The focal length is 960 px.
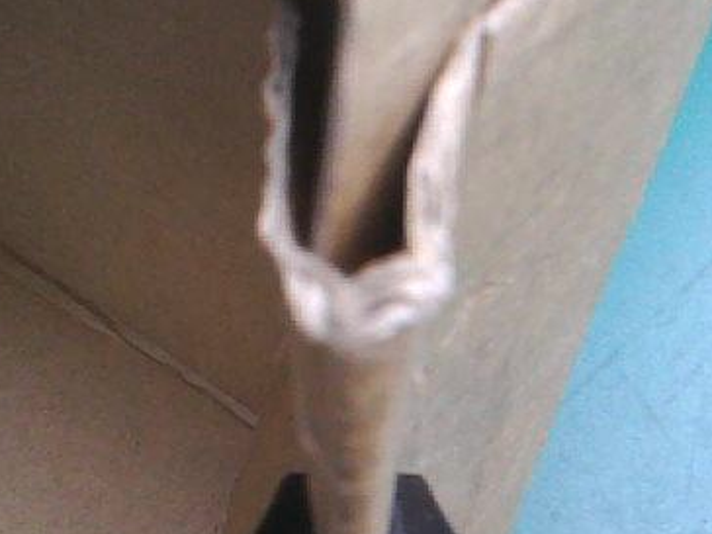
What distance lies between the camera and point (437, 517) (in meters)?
0.10

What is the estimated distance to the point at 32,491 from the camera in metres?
0.25

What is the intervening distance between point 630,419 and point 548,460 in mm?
27

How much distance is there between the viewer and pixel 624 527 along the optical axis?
0.825ft

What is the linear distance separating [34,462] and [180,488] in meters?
0.04

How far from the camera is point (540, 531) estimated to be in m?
0.25

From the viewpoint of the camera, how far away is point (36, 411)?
0.869 feet

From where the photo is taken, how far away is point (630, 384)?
0.28 meters

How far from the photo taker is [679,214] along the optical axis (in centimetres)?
31.2

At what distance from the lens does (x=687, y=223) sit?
1.016ft

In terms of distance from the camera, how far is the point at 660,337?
285mm

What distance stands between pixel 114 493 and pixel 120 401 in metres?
0.03

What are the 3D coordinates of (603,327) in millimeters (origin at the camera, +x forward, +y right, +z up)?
(288, 73, -18)

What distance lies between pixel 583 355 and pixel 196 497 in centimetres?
11.8

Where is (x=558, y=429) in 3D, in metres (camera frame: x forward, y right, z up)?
(0.269, 0.056, -0.045)

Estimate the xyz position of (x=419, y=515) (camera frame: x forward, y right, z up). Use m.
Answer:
(0.105, 0.007, -0.027)
